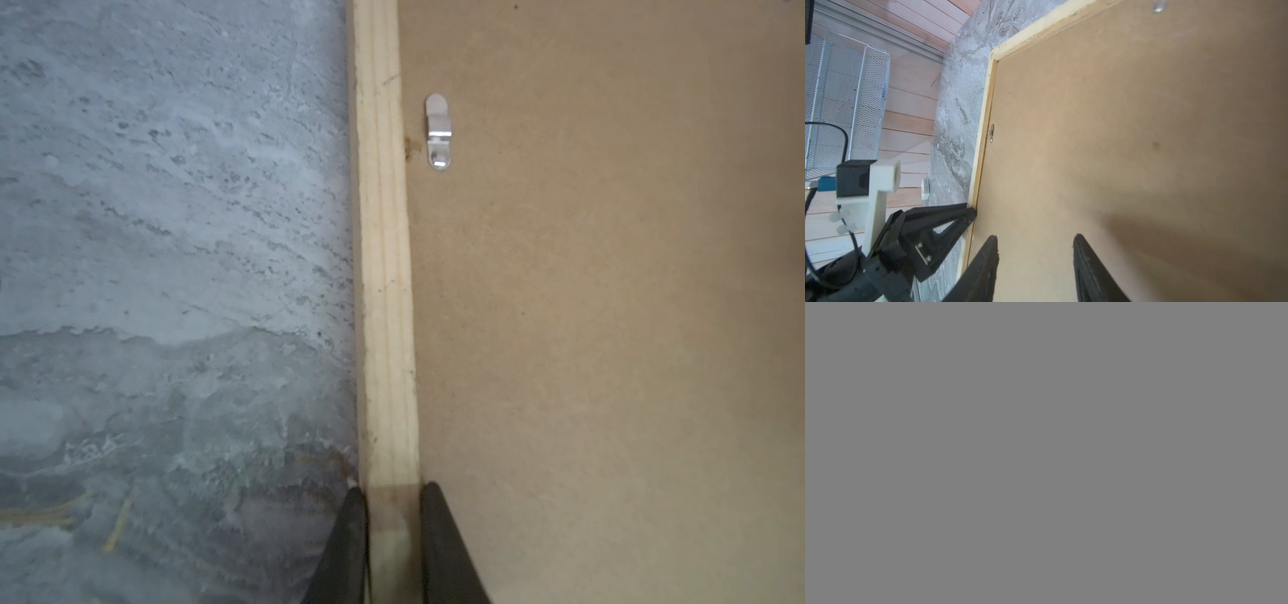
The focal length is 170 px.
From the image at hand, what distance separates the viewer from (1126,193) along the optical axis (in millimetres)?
96

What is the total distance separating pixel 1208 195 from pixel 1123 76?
0.072 m

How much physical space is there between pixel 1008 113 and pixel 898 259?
0.186 meters

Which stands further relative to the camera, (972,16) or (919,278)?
(972,16)

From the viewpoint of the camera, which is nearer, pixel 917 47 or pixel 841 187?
pixel 841 187

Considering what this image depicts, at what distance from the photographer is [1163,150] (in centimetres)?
8.6

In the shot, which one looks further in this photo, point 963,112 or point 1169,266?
point 963,112

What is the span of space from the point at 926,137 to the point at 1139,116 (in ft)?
2.312

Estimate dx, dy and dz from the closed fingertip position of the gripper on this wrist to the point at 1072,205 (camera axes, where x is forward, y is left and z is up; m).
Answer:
(0.029, -0.028, 0.011)

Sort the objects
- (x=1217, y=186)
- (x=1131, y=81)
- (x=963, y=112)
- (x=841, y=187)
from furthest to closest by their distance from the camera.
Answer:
(x=963, y=112)
(x=841, y=187)
(x=1131, y=81)
(x=1217, y=186)

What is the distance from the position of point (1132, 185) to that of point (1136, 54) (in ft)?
0.237

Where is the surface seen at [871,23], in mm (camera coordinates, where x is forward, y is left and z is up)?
(475, 458, 331)

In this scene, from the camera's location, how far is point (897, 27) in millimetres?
492

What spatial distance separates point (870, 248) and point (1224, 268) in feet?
0.900

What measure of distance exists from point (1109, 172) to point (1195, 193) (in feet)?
0.129

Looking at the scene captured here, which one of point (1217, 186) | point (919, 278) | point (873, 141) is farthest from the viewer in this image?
point (873, 141)

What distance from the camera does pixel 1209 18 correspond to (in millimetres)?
80

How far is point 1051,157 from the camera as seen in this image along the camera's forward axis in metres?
0.144

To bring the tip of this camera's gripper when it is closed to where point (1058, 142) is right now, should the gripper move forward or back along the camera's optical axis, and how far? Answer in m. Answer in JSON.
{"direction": "forward", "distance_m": 0.045}

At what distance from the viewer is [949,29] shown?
18.01 inches

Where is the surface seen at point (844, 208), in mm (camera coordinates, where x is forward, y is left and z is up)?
(172, 195, -57)

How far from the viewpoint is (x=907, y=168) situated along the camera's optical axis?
23.80 inches

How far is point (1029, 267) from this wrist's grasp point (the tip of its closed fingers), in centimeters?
7.5

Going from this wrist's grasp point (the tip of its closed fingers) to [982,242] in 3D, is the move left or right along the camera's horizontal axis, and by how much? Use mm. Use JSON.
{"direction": "left", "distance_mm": 66}

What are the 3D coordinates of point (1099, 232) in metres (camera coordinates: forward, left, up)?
(0.106, -0.041, -0.050)

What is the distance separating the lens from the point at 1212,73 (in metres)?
0.076

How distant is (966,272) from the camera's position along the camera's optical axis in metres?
0.070
